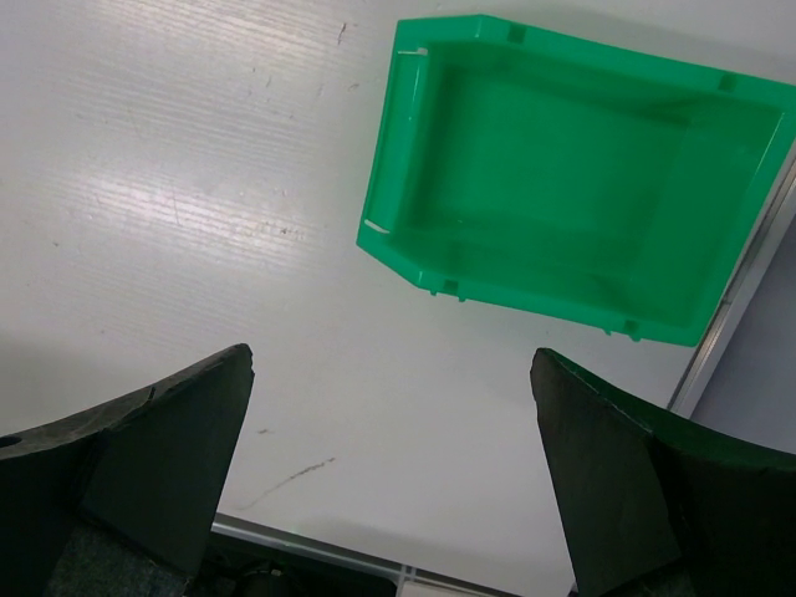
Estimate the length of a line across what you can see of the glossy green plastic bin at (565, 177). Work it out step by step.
Real size ≈ 18.2 cm
Opposite edges: (379, 136), (755, 221)
Apparent size = √((755 - 379)² + (221 - 136)²) = 385 px
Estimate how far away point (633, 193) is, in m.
0.288
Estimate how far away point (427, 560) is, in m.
0.399
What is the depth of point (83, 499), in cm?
7.4
